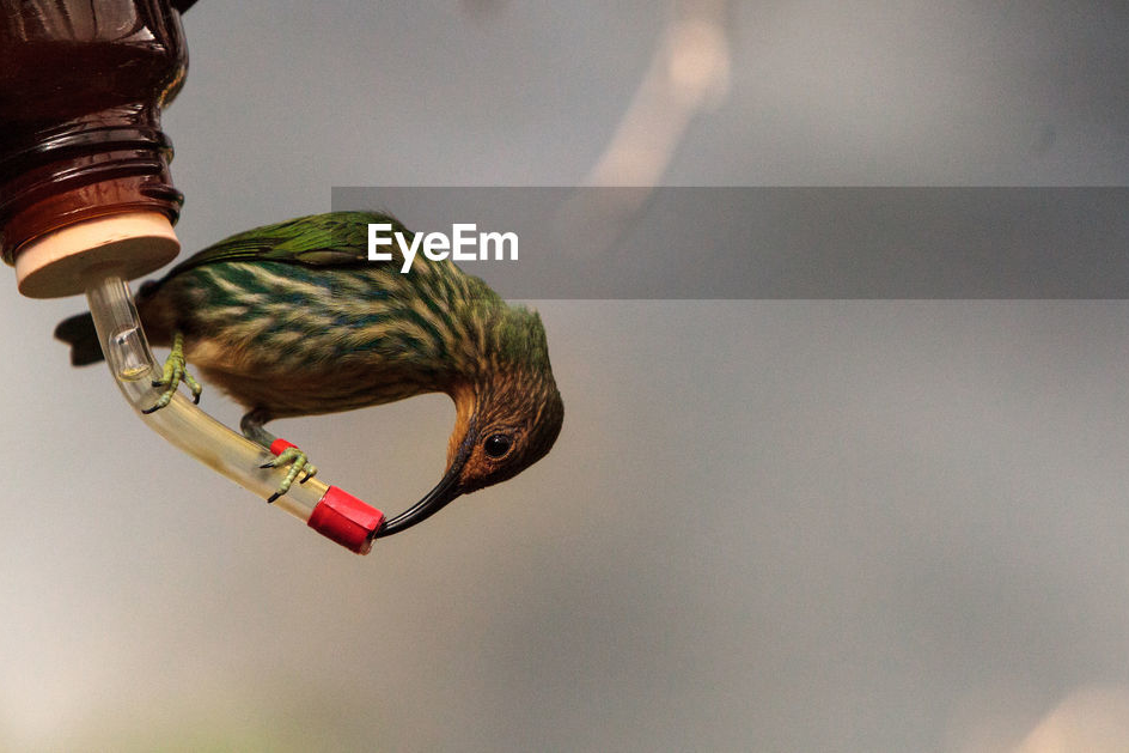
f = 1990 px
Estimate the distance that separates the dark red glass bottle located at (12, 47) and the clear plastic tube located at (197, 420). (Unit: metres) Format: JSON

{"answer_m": 0.069}

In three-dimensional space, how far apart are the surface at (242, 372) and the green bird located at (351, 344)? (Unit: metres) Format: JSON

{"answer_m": 0.021}

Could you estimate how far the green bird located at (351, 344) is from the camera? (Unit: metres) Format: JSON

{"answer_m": 0.355}

